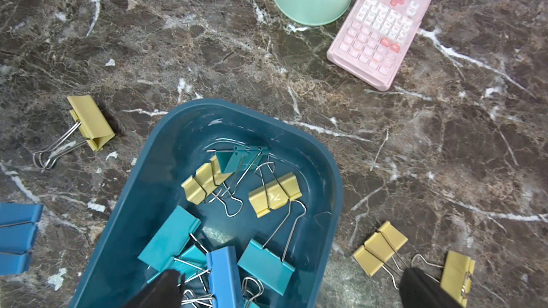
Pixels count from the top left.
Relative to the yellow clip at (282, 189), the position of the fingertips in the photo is lower.
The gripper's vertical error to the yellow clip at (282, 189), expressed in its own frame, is 45 millimeters down.
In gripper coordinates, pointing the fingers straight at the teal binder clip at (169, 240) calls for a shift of 110 millimeters to the left and 72 millimeters down.
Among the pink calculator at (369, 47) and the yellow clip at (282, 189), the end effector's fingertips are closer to the yellow clip.
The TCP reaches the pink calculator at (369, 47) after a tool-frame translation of 92 millimeters to the right, 71 millimeters up and 228 millimeters forward.
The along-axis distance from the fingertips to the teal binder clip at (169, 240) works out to 90 millimeters.
